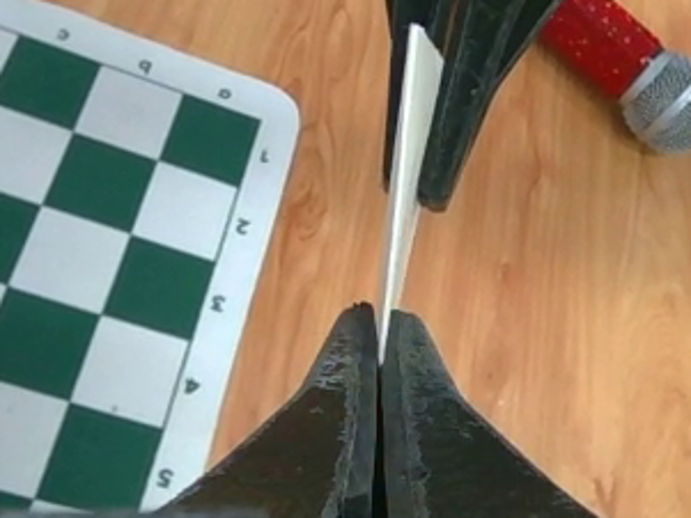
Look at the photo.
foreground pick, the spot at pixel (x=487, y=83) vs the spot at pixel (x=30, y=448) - the spot at pixel (x=487, y=83)
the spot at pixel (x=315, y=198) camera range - 18 inches
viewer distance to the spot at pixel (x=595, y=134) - 20 inches
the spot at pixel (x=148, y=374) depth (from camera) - 16 inches
